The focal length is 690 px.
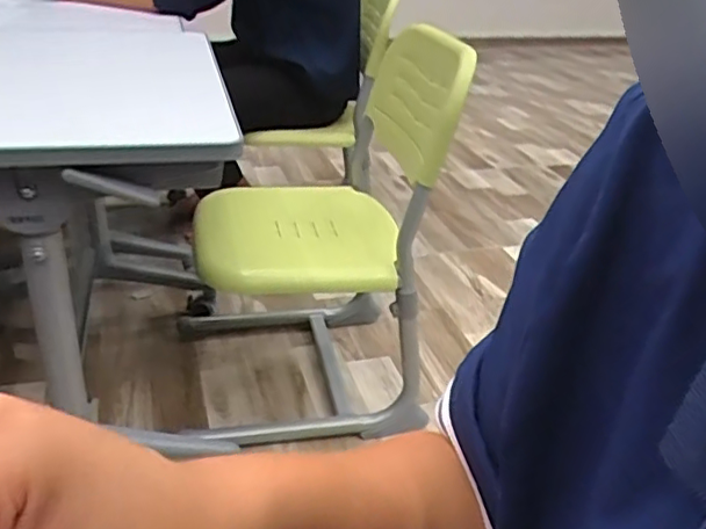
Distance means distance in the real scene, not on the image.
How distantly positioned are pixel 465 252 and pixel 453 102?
0.890 m

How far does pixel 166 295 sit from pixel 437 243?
0.672 m

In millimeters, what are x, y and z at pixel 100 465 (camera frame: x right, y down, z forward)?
(-53, 42, 143)

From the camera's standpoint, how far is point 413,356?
1184 millimetres

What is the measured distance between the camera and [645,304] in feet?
0.736

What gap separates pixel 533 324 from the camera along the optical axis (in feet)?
0.821

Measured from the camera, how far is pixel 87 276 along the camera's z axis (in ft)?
4.477

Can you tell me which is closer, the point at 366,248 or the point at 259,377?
the point at 366,248

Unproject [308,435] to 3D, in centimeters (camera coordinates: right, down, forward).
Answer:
(-7.9, 30.4, 121.7)

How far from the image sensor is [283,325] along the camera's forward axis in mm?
1484

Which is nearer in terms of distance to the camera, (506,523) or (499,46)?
(506,523)

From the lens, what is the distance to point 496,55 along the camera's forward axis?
2.362 meters

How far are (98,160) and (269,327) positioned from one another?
2.593 feet

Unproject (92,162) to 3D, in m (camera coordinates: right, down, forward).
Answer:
(-0.281, -0.109, 0.739)

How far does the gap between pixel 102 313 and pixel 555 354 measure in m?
1.420

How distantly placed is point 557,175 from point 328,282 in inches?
50.74

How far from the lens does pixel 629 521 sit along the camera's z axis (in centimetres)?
21.1

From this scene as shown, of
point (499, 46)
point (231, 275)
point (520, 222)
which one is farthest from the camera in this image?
point (499, 46)

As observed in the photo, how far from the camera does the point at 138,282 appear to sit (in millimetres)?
1549

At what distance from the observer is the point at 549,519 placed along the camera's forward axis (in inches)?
9.53

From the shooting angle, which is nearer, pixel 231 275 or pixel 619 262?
pixel 619 262

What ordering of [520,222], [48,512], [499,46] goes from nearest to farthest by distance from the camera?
1. [48,512]
2. [520,222]
3. [499,46]

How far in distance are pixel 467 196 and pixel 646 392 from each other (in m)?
1.725
